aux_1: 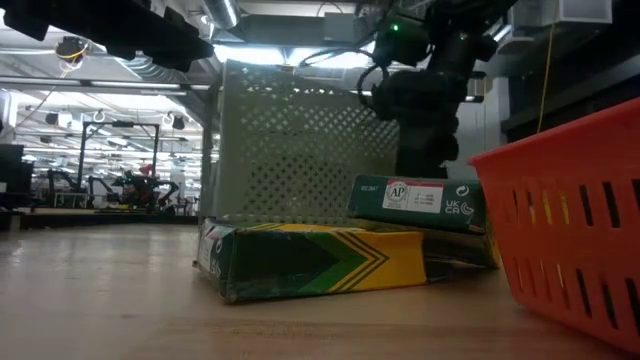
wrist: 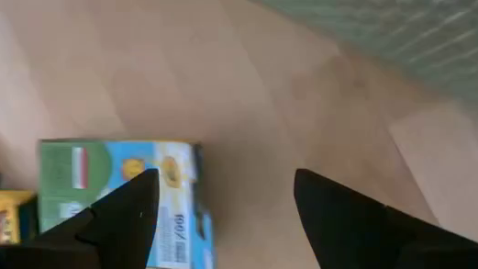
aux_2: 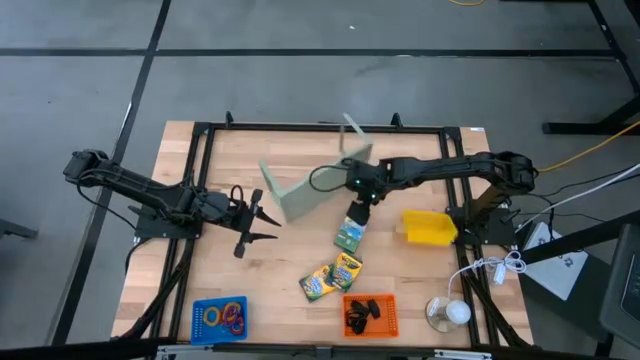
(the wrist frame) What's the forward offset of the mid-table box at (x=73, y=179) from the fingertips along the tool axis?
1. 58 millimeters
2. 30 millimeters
1
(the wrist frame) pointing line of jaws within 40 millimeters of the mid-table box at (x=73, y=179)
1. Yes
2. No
2
